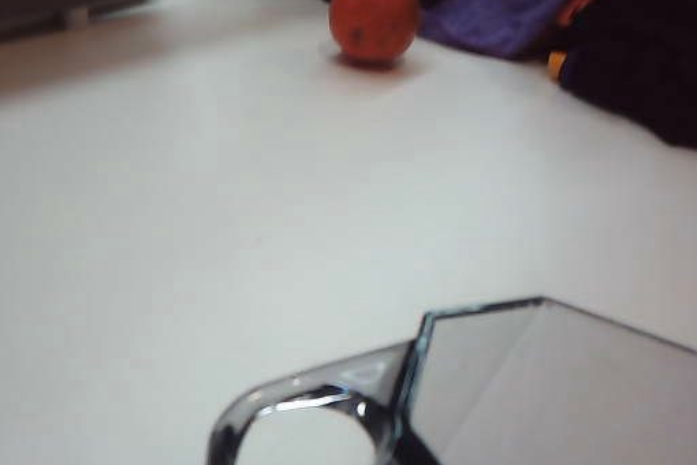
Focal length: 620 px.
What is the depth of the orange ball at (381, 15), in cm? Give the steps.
Physical span: about 7.6 cm
Edges: (328, 15), (420, 15)
Span in the image = 420 - 328 = 92 px
Distance = focal length * physical span / span in the image = 620 * 7.6 / 92 = 51.2 cm
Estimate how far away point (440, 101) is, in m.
0.497
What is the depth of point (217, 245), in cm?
32.4
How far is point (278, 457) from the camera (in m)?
0.225
